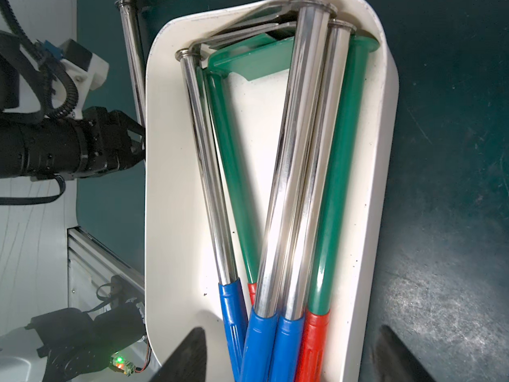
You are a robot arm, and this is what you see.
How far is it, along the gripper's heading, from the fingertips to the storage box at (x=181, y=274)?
Projected onto the approach axis, the distance from the fingertips to the storage box at (x=181, y=274) comes to 0.218 m.
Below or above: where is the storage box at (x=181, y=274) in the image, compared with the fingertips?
The storage box at (x=181, y=274) appears above the fingertips in the image.
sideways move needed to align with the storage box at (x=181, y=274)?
The lateral move that lines the hand up with the storage box at (x=181, y=274) is 0.137 m left.
